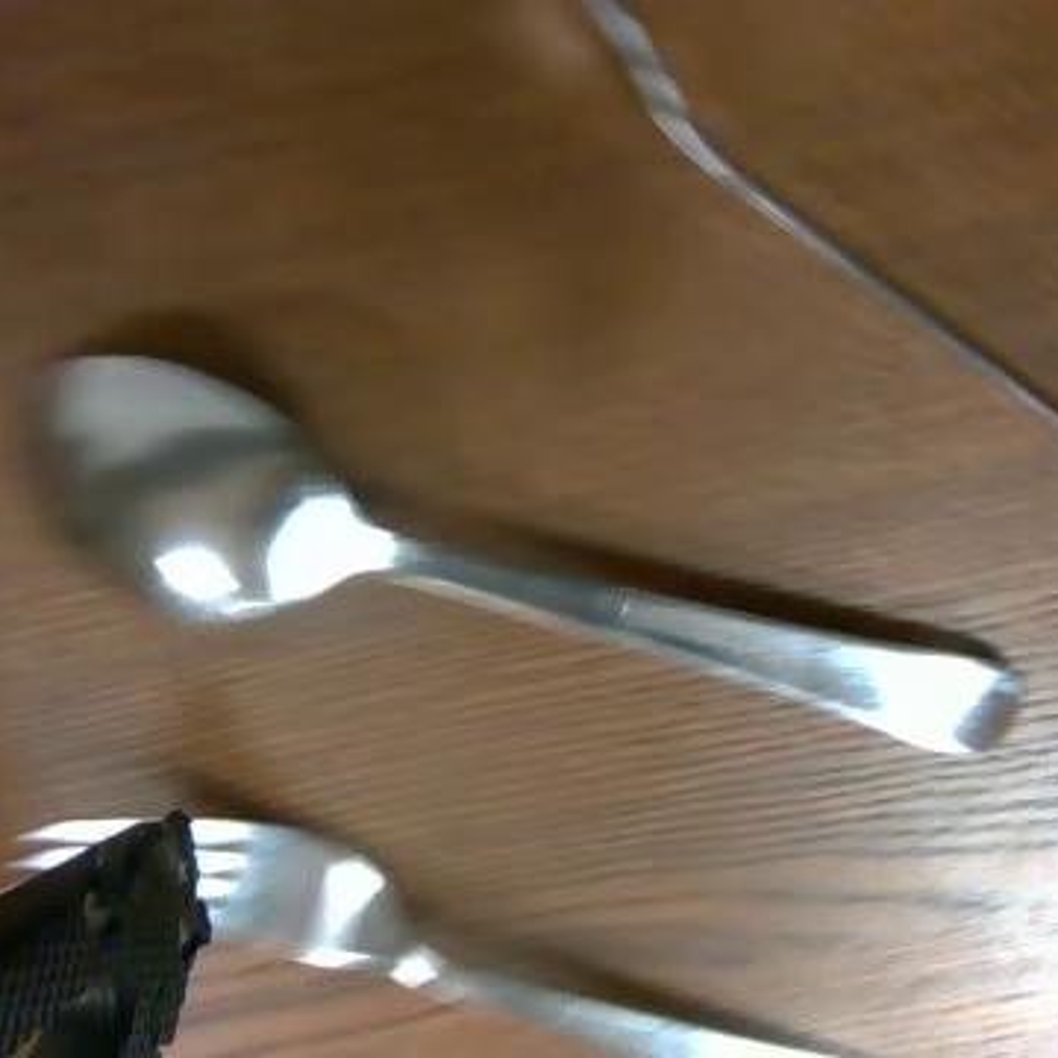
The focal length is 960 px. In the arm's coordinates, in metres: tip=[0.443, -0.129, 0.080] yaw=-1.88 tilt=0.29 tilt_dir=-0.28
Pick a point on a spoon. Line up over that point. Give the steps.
Spoon: at (192, 486)
Spot straight below the gripper: (649, 645)
Offset right in the image: about -0.083 m
Offset up in the image: about 0.030 m
Image right, in the arm's axes = (cos(yaw), sin(yaw)) = (cos(-1.88), sin(-1.88)) = (-0.304, -0.953)
Image up, in the arm's axes = (-sin(yaw), cos(yaw)) = (0.953, -0.304)
Move = offset right * image right + offset up * image up = -0.083 * (-0.304, -0.953) + 0.030 * (0.953, -0.304) = (0.054, 0.070) m
New position = tip + move = (0.443, -0.129) + (0.054, 0.070) = (0.497, -0.059) m
Distance to move = sqrt(0.054^2 + 0.070^2) = 0.088 m
Lined up before moving (within 0.02 m)? 0.088 >= 0.02, so no
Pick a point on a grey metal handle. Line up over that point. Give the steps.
Grey metal handle: at (930, 695)
Spot straight below the gripper: (649, 645)
Offset right in the image: about 0.053 m
Offset up in the image: about -0.009 m
Image right, in the arm's axes = (cos(yaw), sin(yaw)) = (cos(-1.88), sin(-1.88)) = (-0.304, -0.953)
Image up, in the arm's axes = (-sin(yaw), cos(yaw)) = (0.953, -0.304)
Move = offset right * image right + offset up * image up = 0.053 * (-0.304, -0.953) + (-0.009) * (0.953, -0.304) = (-0.025, -0.048) m
New position = tip + move = (0.443, -0.129) + (-0.025, -0.048) = (0.418, -0.177) m
Distance to move = sqrt((-0.025)^2 + (-0.048)^2) = 0.054 m
Lined up before moving (within 0.02 m)? 0.054 >= 0.02, so no
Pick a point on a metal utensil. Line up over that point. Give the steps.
Metal utensil: at (295, 894)
Spot straight below the gripper: (649, 645)
Offset right in the image: about -0.071 m
Offset up in the image: about -0.053 m
Image right, in the arm's axes = (cos(yaw), sin(yaw)) = (cos(-1.88), sin(-1.88)) = (-0.304, -0.953)
Image up, in the arm's axes = (-sin(yaw), cos(yaw)) = (0.953, -0.304)
Move = offset right * image right + offset up * image up = -0.071 * (-0.304, -0.953) + (-0.053) * (0.953, -0.304) = (-0.029, 0.084) m
New position = tip + move = (0.443, -0.129) + (-0.029, 0.084) = (0.414, -0.045) m
Distance to move = sqrt((-0.029)^2 + 0.084^2) = 0.089 m
Lined up before moving (within 0.02 m)? 0.089 >= 0.02, so no
